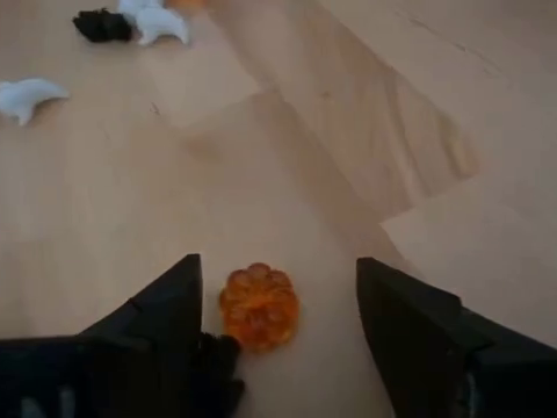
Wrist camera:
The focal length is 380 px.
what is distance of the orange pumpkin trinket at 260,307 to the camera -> approx. 4.1 inches
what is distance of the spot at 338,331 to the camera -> approx. 4.3 inches
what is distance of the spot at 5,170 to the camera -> approx. 6.4 inches
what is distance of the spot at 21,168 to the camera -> approx. 6.4 inches
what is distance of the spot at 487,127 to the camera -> approx. 5.4 inches
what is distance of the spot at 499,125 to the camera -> approx. 5.4 inches
